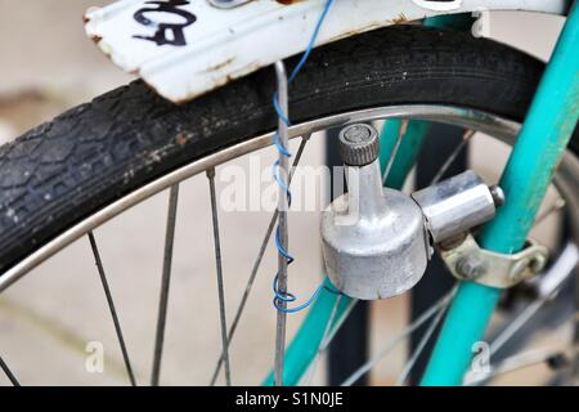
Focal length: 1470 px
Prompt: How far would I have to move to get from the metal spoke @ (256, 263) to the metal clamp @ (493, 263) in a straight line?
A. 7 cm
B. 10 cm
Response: B.

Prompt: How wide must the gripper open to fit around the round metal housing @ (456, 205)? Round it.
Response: 2 cm.

